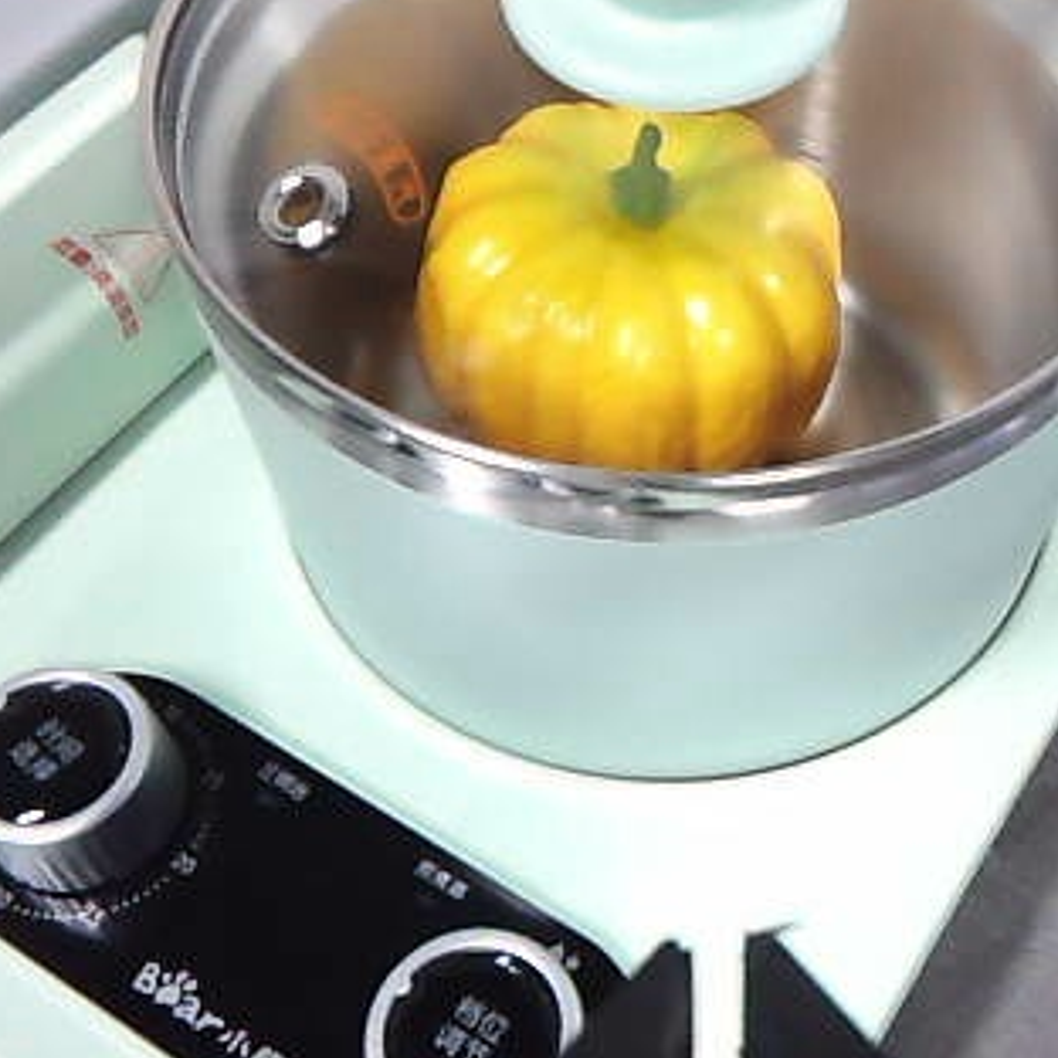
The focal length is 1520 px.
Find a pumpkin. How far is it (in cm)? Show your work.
Location: (629, 306)
Opposite edges: (423, 273), (835, 302)
Size in the image = sqrt((835 - 423)^2 + (302 - 273)^2) = 413 px
True size: about 7.4 cm
Depth = focal length * true size / size in the image = 1520 * 7.4 / 413 = 27.2 cm
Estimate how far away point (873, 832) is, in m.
0.269
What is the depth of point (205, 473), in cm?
30.2
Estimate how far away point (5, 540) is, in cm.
29.2
